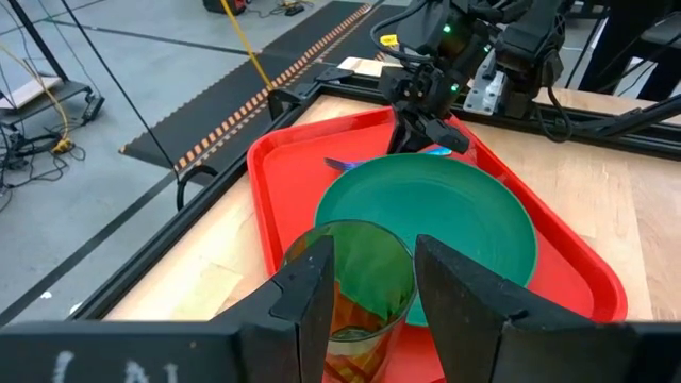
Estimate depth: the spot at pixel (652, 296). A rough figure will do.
It's about 36 centimetres away.
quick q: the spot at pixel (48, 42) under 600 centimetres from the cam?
Yes.
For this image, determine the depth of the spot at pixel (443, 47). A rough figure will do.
38 centimetres from the camera.
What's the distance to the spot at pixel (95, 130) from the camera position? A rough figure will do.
Around 231 centimetres.
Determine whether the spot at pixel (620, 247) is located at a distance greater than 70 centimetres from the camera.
No.
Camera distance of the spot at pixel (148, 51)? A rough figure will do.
About 316 centimetres from the camera.
